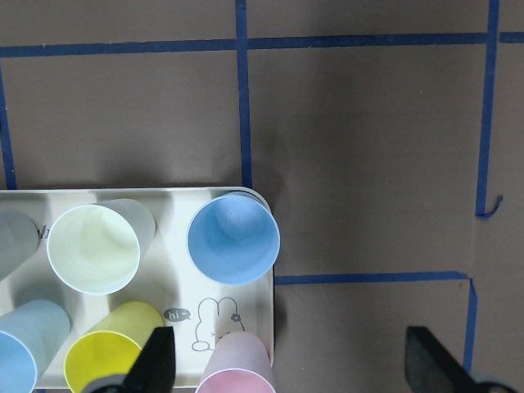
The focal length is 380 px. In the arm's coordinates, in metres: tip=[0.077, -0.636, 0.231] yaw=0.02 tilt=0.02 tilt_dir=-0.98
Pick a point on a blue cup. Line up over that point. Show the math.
Blue cup: pixel (233, 235)
Spot straight below the gripper: (278, 243)
Gap right in the image ≈ -0.043 m
Gap up in the image ≈ -0.010 m (measured in the arm's xy plane; from this camera angle, the point appears above the landing spot)
Image right, in the arm's axes = (cos(yaw), sin(yaw)) = (cos(0.02), sin(0.02)) = (1.000, 0.020)
Image up, in the arm's axes = (-sin(yaw), cos(yaw)) = (-0.020, 1.000)
Move = gap right × image right + gap up × image up = -0.043 × (1.000, 0.020) + (-0.010) × (-0.020, 1.000) = (-0.043, -0.011) m
Goal = tip + move = (0.077, -0.636) + (-0.043, -0.011) = (0.034, -0.647) m
Length of the move = √((-0.043)² + (-0.011)²) = 0.044 m
Lined up to begin with (within 0.02 m)? 0.044 ≥ 0.02, so no
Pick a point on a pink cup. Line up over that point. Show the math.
Pink cup: pixel (239, 368)
Spot straight below the gripper: (278, 243)
Gap right in the image ≈ -0.035 m
Gap up in the image ≈ -0.111 m
Image right, in the arm's axes = (cos(yaw), sin(yaw)) = (cos(0.02), sin(0.02)) = (1.000, 0.020)
Image up, in the arm's axes = (-sin(yaw), cos(yaw)) = (-0.020, 1.000)
Move = gap right × image right + gap up × image up = -0.035 × (1.000, 0.020) + (-0.111) × (-0.020, 1.000) = (-0.033, -0.112) m
Goal = tip + move = (0.077, -0.636) + (-0.033, -0.112) = (0.044, -0.748) m
Length of the move = √((-0.033)² + (-0.112)²) = 0.117 m
Lined up to begin with (within 0.02 m)? 0.117 ≥ 0.02, so no
